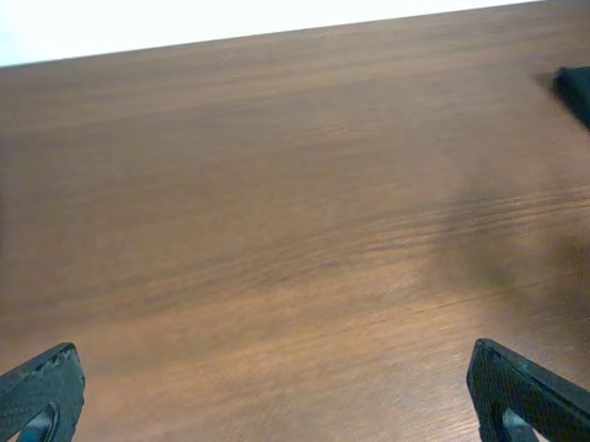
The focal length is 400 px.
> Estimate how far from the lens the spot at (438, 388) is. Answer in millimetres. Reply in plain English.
Somewhere near 345 mm.
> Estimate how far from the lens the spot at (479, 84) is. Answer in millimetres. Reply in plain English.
Somewhere near 594 mm.
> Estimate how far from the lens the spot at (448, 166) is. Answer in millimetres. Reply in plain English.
Somewhere near 496 mm.
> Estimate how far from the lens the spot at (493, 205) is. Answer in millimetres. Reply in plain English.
Somewhere near 465 mm.
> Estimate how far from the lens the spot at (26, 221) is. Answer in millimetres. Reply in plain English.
Somewhere near 407 mm.
